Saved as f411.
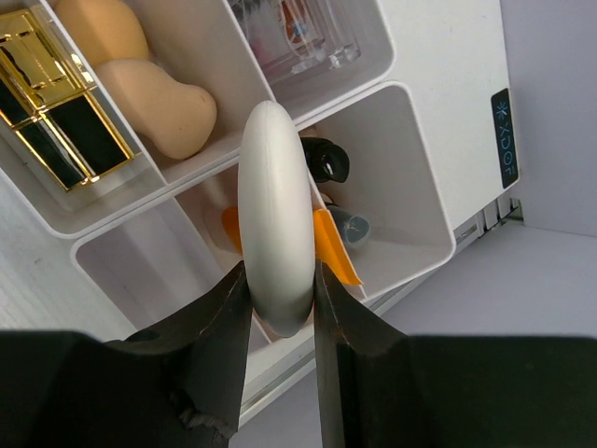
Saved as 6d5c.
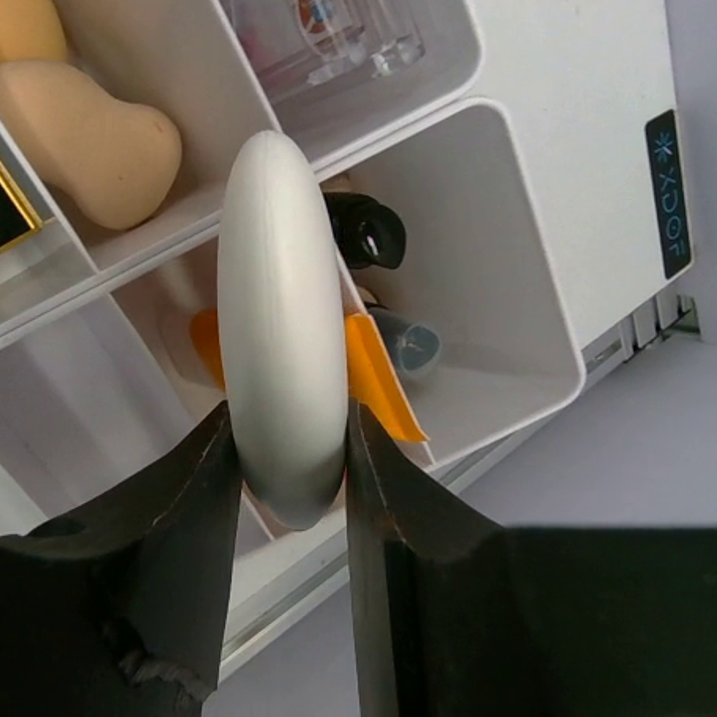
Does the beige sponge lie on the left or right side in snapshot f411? Left
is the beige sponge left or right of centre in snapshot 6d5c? Left
